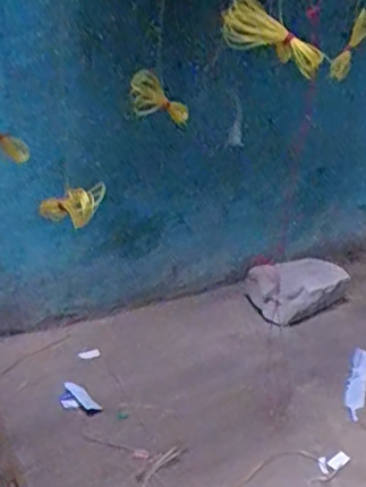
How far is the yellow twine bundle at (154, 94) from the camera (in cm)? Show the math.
Edges: (133, 74), (182, 125)
True size ≈ 8.4 cm
Size in pixels = √((182 − 133)² + (125 − 74)²) = 71 px
Focal length ≈ 650 px
Depth = focal length × true size / size in pixels = 650 × 8.4 / 71 = 76.9 cm
